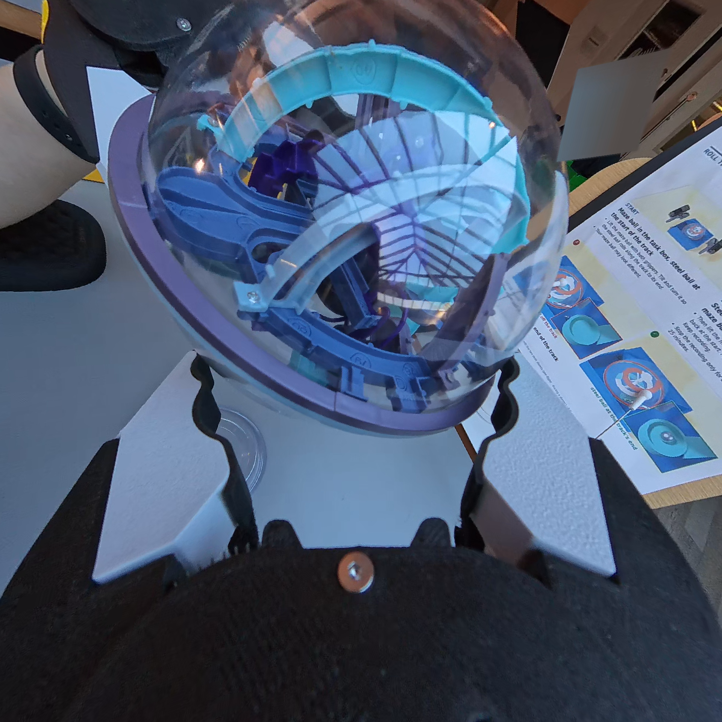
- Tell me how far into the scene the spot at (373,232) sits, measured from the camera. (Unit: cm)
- 8.3 centimetres
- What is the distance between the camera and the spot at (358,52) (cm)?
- 8.0 centimetres
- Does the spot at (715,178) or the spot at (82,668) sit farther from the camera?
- The spot at (715,178)
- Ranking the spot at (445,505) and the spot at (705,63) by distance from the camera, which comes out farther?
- The spot at (705,63)
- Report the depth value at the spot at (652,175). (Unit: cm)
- 31.7 centimetres
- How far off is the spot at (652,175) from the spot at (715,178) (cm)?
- 4.8 centimetres
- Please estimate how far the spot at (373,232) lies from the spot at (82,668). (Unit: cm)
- 9.8 centimetres
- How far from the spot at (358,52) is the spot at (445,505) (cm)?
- 42.3 centimetres
